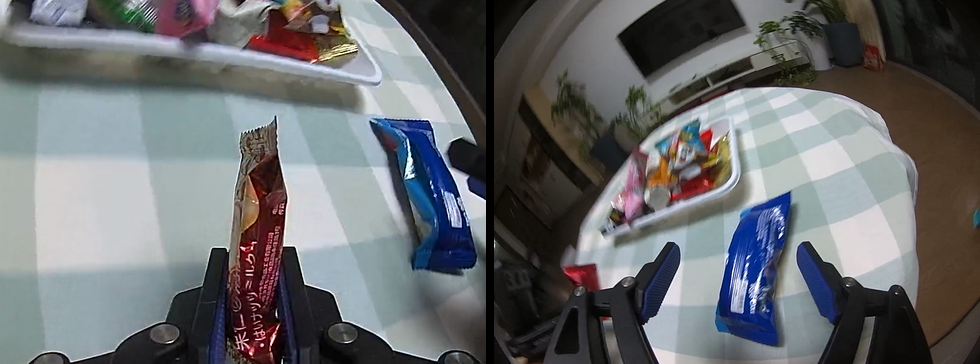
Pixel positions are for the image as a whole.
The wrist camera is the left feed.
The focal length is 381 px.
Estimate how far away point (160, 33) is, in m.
0.189
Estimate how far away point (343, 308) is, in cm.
17.4
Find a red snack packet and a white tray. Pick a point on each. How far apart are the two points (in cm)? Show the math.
Red snack packet: at (258, 256), depth: about 10.1 cm
White tray: at (117, 43), depth: about 16.6 cm
Offset in the image plane: about 10.5 cm
Depth offset = 16.6 - 10.1 = 6.5 cm
Straight-line distance = sqrt(offset in the image plane^2 + depth offset^2) = sqrt(10.5^2 + 6.5^2) = 12.3 cm
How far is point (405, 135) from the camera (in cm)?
26.4
